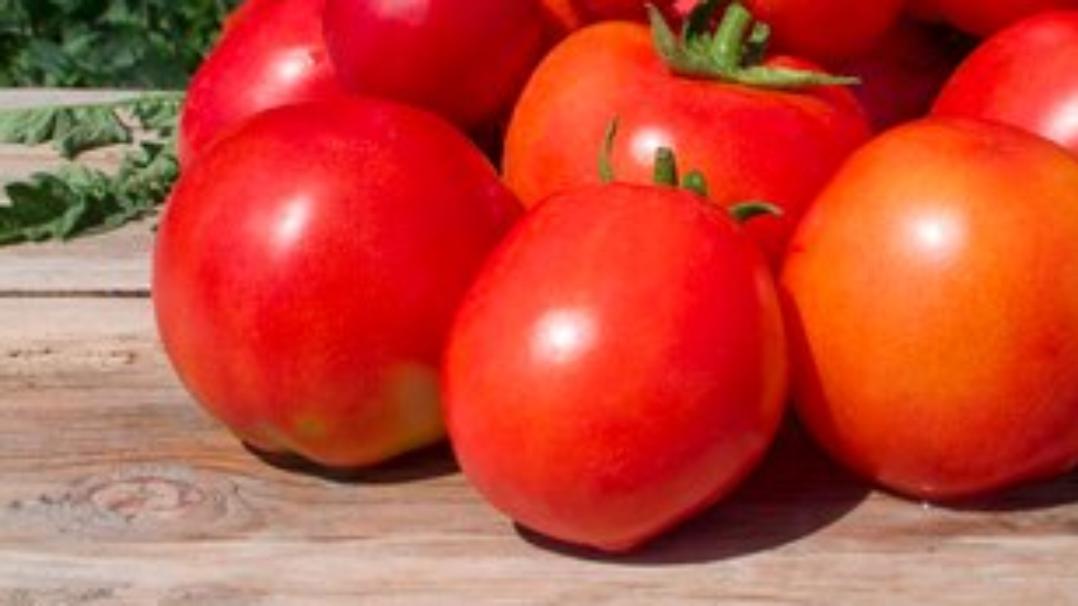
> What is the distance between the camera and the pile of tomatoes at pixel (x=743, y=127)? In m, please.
0.704 m, roughly.
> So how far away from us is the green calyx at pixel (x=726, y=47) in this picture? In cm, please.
Roughly 70.7 cm.
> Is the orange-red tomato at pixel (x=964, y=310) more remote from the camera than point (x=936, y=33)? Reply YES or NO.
NO
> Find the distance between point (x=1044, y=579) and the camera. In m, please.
Point (x=1044, y=579) sits about 0.657 m away.
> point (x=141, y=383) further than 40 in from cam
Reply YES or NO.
NO
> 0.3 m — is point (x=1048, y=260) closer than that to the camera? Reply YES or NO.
NO
